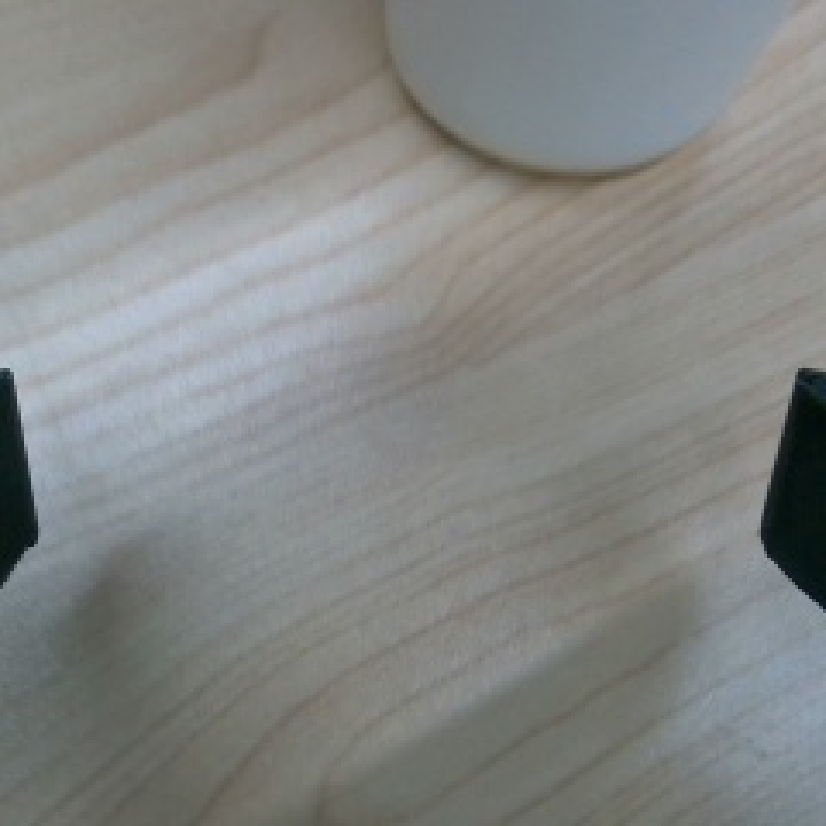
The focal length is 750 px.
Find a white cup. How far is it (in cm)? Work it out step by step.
Location: (573, 84)
Edge pixels: (404, 86), (738, 86)
Apparent size = 738 − 404 = 334 px
Physical size ≈ 5.9 cm
Depth = focal length × physical size ÷ apparent size = 750 × 5.9 ÷ 334 = 13.2 cm
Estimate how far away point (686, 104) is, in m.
0.129
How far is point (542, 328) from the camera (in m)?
0.121
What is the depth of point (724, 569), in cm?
10.6
